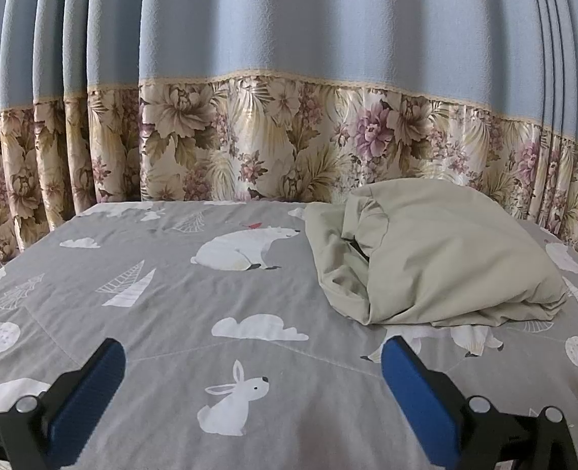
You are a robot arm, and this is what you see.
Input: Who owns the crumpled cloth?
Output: Can't tell from the photo
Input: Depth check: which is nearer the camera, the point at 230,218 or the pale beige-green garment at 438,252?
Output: That would be the pale beige-green garment at 438,252.
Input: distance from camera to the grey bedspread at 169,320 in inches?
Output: It's about 10.0 in away.
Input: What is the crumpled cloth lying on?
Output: A grey printed sheet
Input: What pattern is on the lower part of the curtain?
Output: It has large flowers and leaves in pinkish-purple, beige and brown on a cream background.
